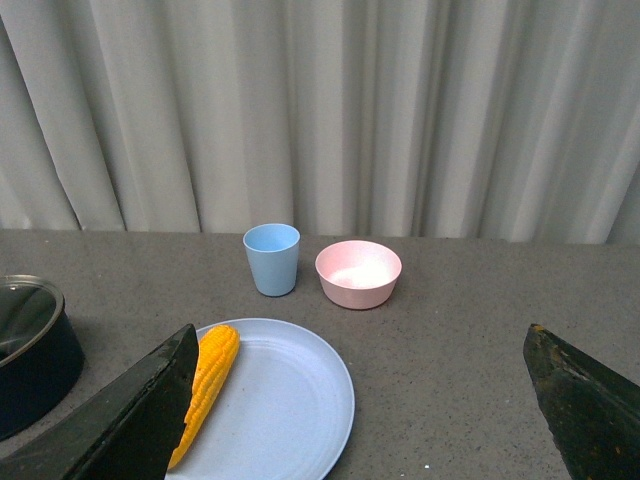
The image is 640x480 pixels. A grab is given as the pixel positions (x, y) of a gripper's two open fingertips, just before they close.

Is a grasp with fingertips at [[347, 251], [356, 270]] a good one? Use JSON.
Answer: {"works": true}

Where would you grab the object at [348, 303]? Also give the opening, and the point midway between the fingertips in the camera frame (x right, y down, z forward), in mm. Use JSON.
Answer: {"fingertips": [[375, 283], [413, 282]], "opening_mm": 55, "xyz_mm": [104, 54, 562]}

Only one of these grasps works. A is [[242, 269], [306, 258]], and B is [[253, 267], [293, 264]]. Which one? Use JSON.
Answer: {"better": "A", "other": "too_narrow"}

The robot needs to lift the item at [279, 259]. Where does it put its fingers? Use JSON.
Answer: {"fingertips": [[241, 269], [306, 263]]}

